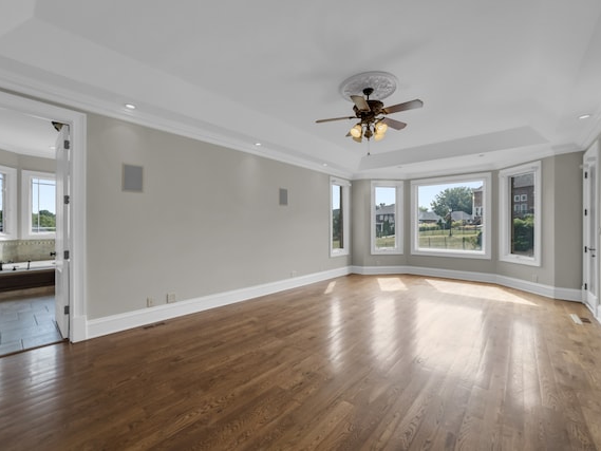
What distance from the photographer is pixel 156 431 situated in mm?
1816

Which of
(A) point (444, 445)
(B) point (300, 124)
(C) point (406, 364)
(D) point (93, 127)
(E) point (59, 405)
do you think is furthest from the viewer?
(B) point (300, 124)

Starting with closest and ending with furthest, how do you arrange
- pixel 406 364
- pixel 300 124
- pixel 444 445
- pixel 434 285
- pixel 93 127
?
pixel 444 445 → pixel 406 364 → pixel 93 127 → pixel 300 124 → pixel 434 285

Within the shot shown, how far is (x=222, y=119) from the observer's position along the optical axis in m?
4.03

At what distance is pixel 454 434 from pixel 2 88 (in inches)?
184

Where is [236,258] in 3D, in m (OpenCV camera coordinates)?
(-1.08, 0.55, 4.84)

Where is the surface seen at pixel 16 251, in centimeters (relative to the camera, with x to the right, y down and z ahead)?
(-566, 53, 569)

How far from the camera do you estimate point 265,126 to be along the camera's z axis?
4508 millimetres

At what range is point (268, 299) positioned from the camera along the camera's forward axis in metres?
5.07

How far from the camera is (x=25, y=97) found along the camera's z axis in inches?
112

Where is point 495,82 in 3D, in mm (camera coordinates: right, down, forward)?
(2190, -1600, 3342)

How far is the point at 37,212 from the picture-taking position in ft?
20.1

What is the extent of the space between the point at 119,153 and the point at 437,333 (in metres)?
4.40

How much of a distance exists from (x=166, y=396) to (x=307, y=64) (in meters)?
3.23

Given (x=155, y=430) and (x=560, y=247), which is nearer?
(x=155, y=430)

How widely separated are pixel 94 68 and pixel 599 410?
5.05 metres

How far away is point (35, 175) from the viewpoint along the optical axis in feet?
19.9

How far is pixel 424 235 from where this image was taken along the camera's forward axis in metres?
7.63

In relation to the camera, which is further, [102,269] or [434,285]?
[434,285]

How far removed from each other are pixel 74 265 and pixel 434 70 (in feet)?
14.4

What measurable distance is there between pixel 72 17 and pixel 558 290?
7486mm

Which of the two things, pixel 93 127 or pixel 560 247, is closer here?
pixel 93 127

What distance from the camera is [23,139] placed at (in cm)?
524
